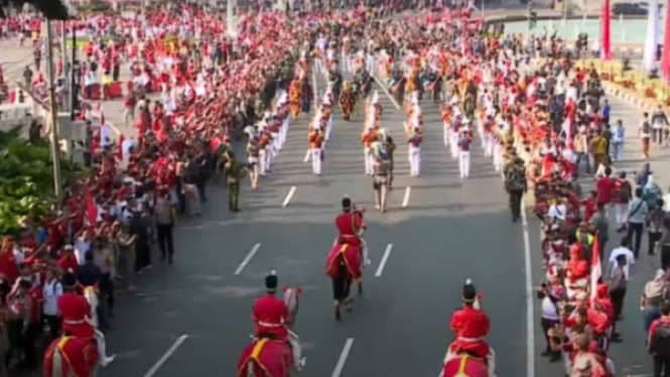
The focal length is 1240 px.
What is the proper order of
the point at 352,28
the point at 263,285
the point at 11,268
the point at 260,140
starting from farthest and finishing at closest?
the point at 352,28 → the point at 260,140 → the point at 263,285 → the point at 11,268

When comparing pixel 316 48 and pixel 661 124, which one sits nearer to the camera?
pixel 661 124

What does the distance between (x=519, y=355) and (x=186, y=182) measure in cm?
1154

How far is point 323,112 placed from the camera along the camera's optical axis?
35.1 m

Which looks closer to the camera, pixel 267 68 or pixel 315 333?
pixel 315 333

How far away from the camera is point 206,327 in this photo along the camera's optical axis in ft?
61.8

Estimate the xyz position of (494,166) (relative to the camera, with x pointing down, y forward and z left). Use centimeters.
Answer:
(-57, 3256, -416)

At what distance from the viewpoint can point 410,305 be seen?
19828 mm

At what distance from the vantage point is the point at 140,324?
19125 millimetres

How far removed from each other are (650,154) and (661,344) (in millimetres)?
19515

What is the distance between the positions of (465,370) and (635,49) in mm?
57800

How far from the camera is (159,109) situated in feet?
114

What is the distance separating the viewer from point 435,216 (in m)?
26.8

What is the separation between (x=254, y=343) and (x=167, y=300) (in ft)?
22.2

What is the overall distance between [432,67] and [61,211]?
2629cm

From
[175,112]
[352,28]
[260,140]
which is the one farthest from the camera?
[352,28]

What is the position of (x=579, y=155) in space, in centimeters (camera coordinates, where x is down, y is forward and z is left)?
(-83, 3147, -619)

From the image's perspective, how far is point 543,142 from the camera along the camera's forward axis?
28.1 metres

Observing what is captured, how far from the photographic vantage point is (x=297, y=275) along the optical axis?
2175 cm

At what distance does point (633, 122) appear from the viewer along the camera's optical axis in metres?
40.9

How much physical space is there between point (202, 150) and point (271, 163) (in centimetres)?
380

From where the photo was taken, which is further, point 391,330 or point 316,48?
point 316,48

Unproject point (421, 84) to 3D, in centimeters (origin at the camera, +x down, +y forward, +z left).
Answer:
(-375, 4478, -312)
